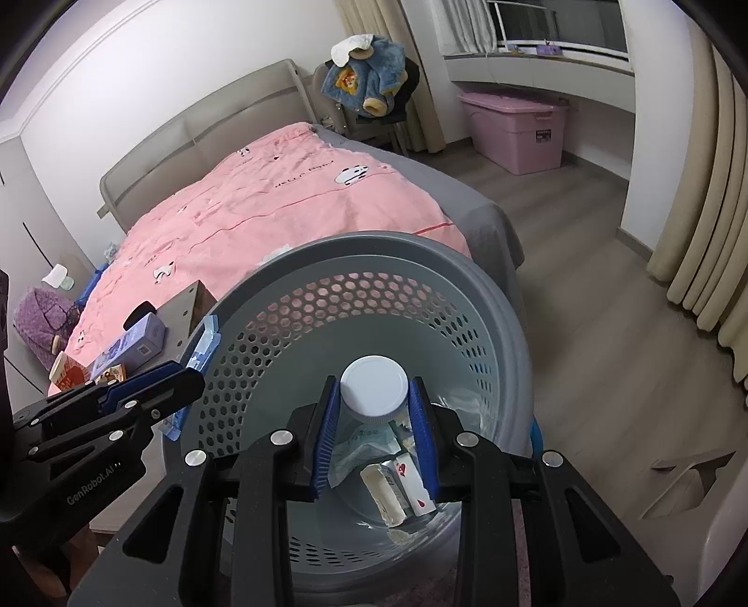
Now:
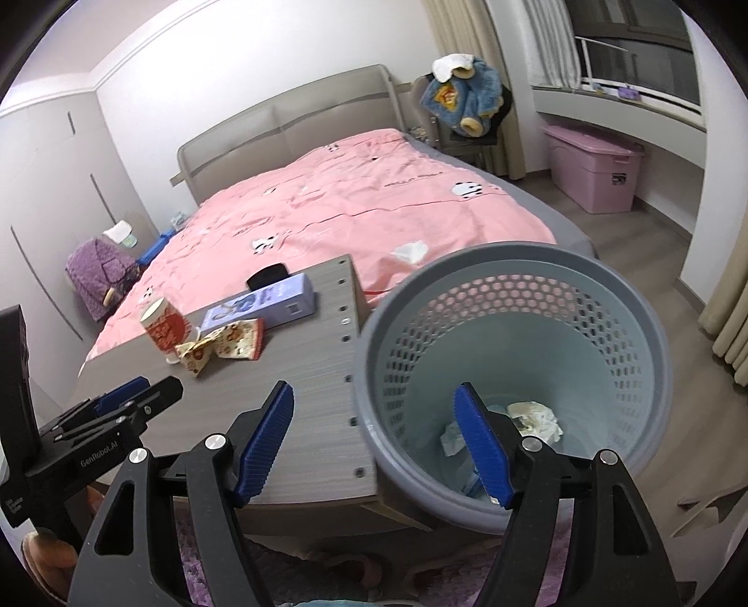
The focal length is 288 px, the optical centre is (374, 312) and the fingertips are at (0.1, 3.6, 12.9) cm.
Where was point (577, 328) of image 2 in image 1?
[430, 325]
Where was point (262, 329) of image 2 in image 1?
[126, 374]
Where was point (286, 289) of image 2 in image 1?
[136, 332]
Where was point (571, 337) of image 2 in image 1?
[427, 335]
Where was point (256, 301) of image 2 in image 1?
[119, 347]
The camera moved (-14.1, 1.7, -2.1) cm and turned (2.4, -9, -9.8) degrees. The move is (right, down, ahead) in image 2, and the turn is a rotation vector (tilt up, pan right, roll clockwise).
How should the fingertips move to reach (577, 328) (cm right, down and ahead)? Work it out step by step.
Same point in image 1: (430, 325)
Lens distortion: too large to triangulate
Estimated depth ≈ 26.4 cm
Right of the camera ≈ 22.7 cm
Down from the camera ≈ 1.8 cm
From the fingertips = (right, down, depth) − fingertips = (22.7, 1.8, 26.4) − (0.1, 3.6, 12.9) = (22.6, -1.8, 13.5) cm
Between the fingers? no
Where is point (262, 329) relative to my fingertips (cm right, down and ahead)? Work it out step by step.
Same point in image 1: (126, 374)
Lens distortion: too large to triangulate
Estimated depth ≈ 30.9 cm
Right of the camera ≈ -12.6 cm
Down from the camera ≈ 1.9 cm
From the fingertips = (right, down, depth) − fingertips = (-12.6, 1.9, 30.9) − (0.1, 3.6, 12.9) = (-12.7, -1.7, 18.0) cm
Between the fingers? no
